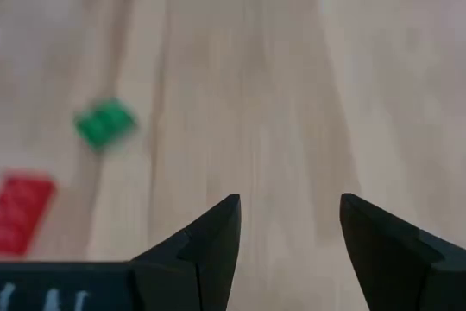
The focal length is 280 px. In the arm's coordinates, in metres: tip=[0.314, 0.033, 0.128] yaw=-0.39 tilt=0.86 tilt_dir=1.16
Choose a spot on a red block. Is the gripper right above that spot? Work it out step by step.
Red block: pixel (28, 189)
Spot straight below the gripper: (272, 257)
Offset right in the image ≈ -0.189 m
Offset up in the image ≈ 0.045 m
Image right, in the arm's axes = (cos(yaw), sin(yaw)) = (cos(-0.39), sin(-0.39)) = (0.925, -0.380)
Image up, in the arm's axes = (-sin(yaw), cos(yaw)) = (0.380, 0.925)
Move = offset right × image right + offset up × image up = -0.189 × (0.925, -0.380) + 0.045 × (0.380, 0.925) = (-0.158, 0.113) m
Target = tip + move = (0.314, 0.033) + (-0.158, 0.113) = (0.156, 0.146) m
Length of the move = √((-0.158)² + 0.113²) = 0.194 m
Lined up (within 0.02 m)? 0.194 ≥ 0.02, so no
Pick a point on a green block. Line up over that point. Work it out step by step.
Green block: pixel (104, 123)
Spot straight below the gripper: (272, 257)
Offset right in the image ≈ -0.145 m
Offset up in the image ≈ 0.105 m
Image right, in the arm's axes = (cos(yaw), sin(yaw)) = (cos(-0.39), sin(-0.39)) = (0.925, -0.380)
Image up, in the arm's axes = (-sin(yaw), cos(yaw)) = (0.380, 0.925)
Move = offset right × image right + offset up × image up = -0.145 × (0.925, -0.380) + 0.105 × (0.380, 0.925) = (-0.094, 0.152) m
Target = tip + move = (0.314, 0.033) + (-0.094, 0.152) = (0.220, 0.185) m
Length of the move = √((-0.094)² + 0.152²) = 0.179 m
Already lined up (within 0.02 m)? 0.179 ≥ 0.02, so no
